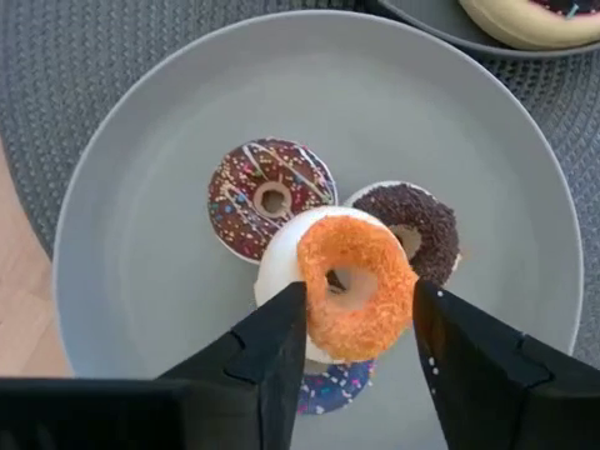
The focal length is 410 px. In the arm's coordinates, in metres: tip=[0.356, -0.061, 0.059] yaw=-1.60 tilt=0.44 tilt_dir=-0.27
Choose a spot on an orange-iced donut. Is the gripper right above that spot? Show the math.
Orange-iced donut: at (354, 286)
Where the gripper would land: (346, 298)
Offset right in the image ≈ 0.003 m
Offset up in the image ≈ 0.003 m
Image right, in the arm's axes = (cos(yaw), sin(yaw)) = (cos(-1.60), sin(-1.60)) = (-0.029, -1.000)
Image up, in the arm's axes = (-sin(yaw), cos(yaw)) = (1.000, -0.029)
Move = offset right × image right + offset up × image up = 0.003 × (-0.029, -1.000) + 0.003 × (1.000, -0.029) = (0.003, -0.003) m
Target = tip + move = (0.356, -0.061) + (0.003, -0.003) = (0.359, -0.064) m
Distance to move = √(0.003² + (-0.003)²) = 0.004 m
Lined up (within 0.02 m)? 0.004 < 0.02, so yes
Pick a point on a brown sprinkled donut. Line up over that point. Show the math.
Brown sprinkled donut: at (270, 198)
Where the gripper would land: (346, 298)
Offset right in the image ≈ -0.021 m
Offset up in the image ≈ 0.033 m
Image right, in the arm's axes = (cos(yaw), sin(yaw)) = (cos(-1.60), sin(-1.60)) = (-0.029, -1.000)
Image up, in the arm's axes = (-sin(yaw), cos(yaw)) = (1.000, -0.029)
Move = offset right × image right + offset up × image up = -0.021 × (-0.029, -1.000) + 0.033 × (1.000, -0.029) = (0.034, 0.020) m
Target = tip + move = (0.356, -0.061) + (0.034, 0.020) = (0.390, -0.041) m
Distance to move = √(0.034² + 0.020²) = 0.039 m
Already lined up (within 0.02 m)? 0.039 ≥ 0.02, so no
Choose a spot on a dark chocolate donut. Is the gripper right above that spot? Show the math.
Dark chocolate donut: at (419, 231)
Where the gripper would land: (346, 298)
Offset right in the image ≈ 0.034 m
Offset up in the image ≈ 0.021 m
Image right, in the arm's axes = (cos(yaw), sin(yaw)) = (cos(-1.60), sin(-1.60)) = (-0.029, -1.000)
Image up, in the arm's axes = (-sin(yaw), cos(yaw)) = (1.000, -0.029)
Move = offset right × image right + offset up × image up = 0.034 × (-0.029, -1.000) + 0.021 × (1.000, -0.029) = (0.020, -0.035) m
Target = tip + move = (0.356, -0.061) + (0.020, -0.035) = (0.376, -0.096) m
Distance to move = √(0.020² + (-0.035)²) = 0.040 m
Lined up (within 0.02 m)? 0.040 ≥ 0.02, so no
